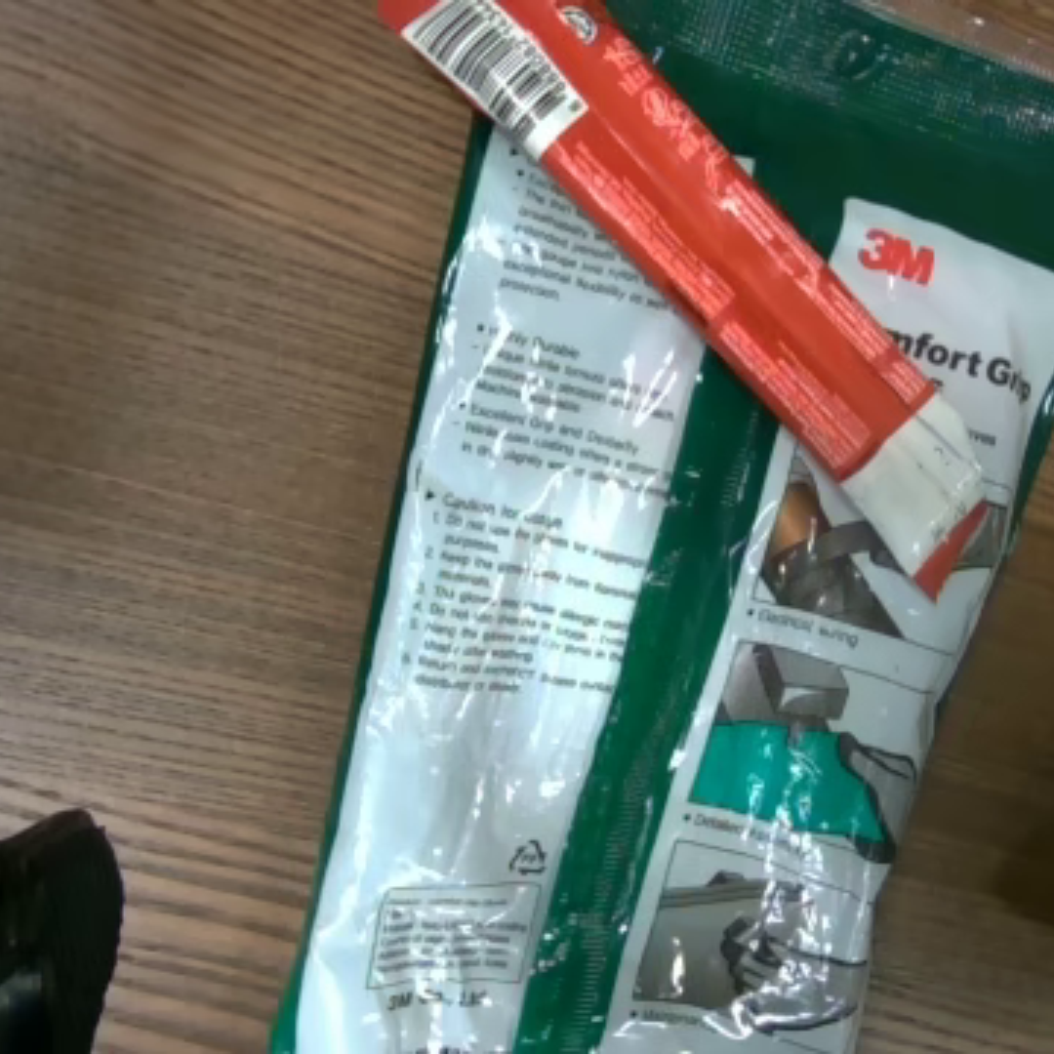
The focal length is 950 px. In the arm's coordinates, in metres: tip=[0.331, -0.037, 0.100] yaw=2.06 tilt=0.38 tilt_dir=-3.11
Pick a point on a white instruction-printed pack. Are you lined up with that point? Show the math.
White instruction-printed pack: pixel (663, 657)
Where the gripper would land: (564, 635)
Offset right in the picture ≈ 0.021 m
Offset up in the picture ≈ -0.005 m
Picture right, in the arm's axes = (cos(yaw), sin(yaw)) = (cos(2.06), sin(2.06)) = (-0.470, 0.883)
Picture up, in the arm's axes = (-sin(yaw), cos(yaw)) = (-0.883, -0.470)
Move = offset right × picture right + offset up × picture up = 0.021 × (-0.470, 0.883) + (-0.005) × (-0.883, -0.470) = (-0.005, 0.021) m
Target = tip + move = (0.331, -0.037) + (-0.005, 0.021) = (0.326, -0.016) m
Distance to move = √((-0.005)² + 0.021²) = 0.022 m
Lined up (within 0.02 m)? 0.022 ≥ 0.02, so no
